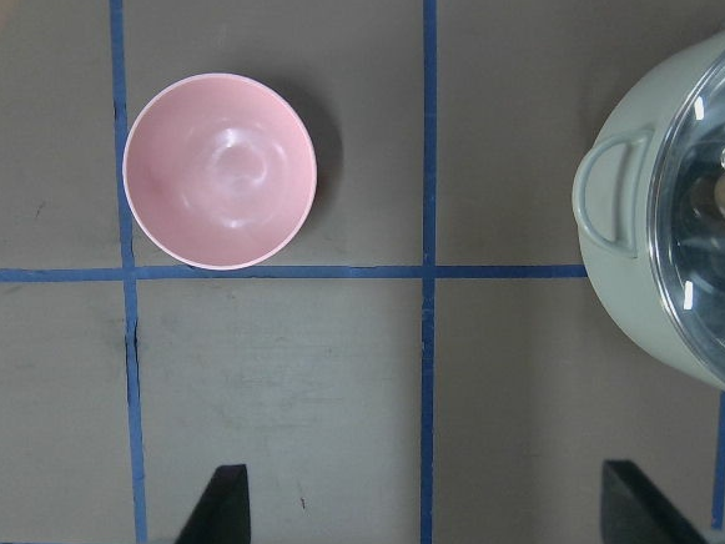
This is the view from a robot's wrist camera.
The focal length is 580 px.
Depth to the spot at pixel x=240, y=342, please. -> 46.7 centimeters
If I'm looking through this camera, how far away is the spot at pixel x=322, y=208? -> 45.2 centimeters
Tell me: the spot at pixel x=233, y=487 or the spot at pixel x=236, y=387, which is nearer the camera? -> The spot at pixel x=233, y=487
Checking: how far is the spot at pixel x=187, y=225 from my camera right now? -> 43.7 centimeters
I'd like the distance from the camera to the spot at pixel x=703, y=429. -> 45.6 centimeters
What distance separates the spot at pixel x=532, y=272 from the camera? -> 44.9 centimeters
Find the real distance, not the image one, between the spot at pixel x=240, y=342 and the spot at pixel x=322, y=208. -> 12.6 centimeters
